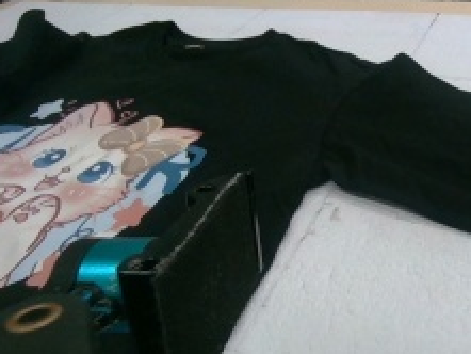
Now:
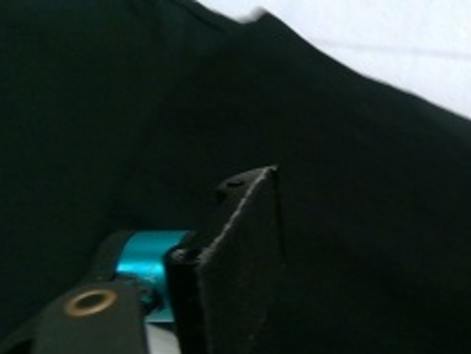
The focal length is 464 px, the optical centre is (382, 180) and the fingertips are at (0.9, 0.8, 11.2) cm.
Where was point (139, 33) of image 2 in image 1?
[320, 68]
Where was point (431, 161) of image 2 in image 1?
out of view
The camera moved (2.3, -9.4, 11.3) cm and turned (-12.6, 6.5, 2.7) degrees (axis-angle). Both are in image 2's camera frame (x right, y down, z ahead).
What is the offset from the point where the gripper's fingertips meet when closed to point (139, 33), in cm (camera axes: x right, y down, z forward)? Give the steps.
In image 1: (320, 68)
Lens distortion: small
Without the rotation = (320, 68) rotated by (12.6, -6.5, -2.7) degrees = (249, -48)
Shift in x = 249 − 139 = 110 px
Pixels from centre = 249 − 382 = -133 px
Depth = (focal length × move right − pixels from centre × move ahead) ÷ shift = (464 × 2.3 − (-133) × 11.3) ÷ 110 = (1067.2 − (-1502.9)) ÷ 110 = 2570.1 ÷ 110 = 23.4 cm
Right of the camera = (x − centre x) × depth ÷ focal length = (139 − 382) × 23.4 ÷ 464 = -12.3 cm
Down from the camera = (y − centre y) × depth ÷ focal length = (33 − 180) × 23.4 ÷ 464 = -7.4 cm
Offset = (right, down, depth) − fingertips = (-12.3, -7.4, 23.4) − (0.9, 0.8, 11.2) = (-13.2, -8.2, 12.2) cm
Between the fingers? no
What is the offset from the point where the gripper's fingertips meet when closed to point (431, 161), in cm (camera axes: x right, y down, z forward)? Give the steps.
In image 1: out of view, so can't triangulate
Depth ≈ 17.7 cm
Right of the camera = (x − centre x) × depth ÷ focal length = (431 − 382) × 17.7 ÷ 464 = 1.9 cm
Down from the camera = (y − centre y) × depth ÷ focal length = (161 − 180) × 17.7 ÷ 464 = -0.7 cm
Offset = (right, down, depth) − fingertips = (1.9, -0.7, 17.7) − (0.9, 0.8, 11.2) = (1.0, -1.5, 6.5) cm
Between the fingers? no
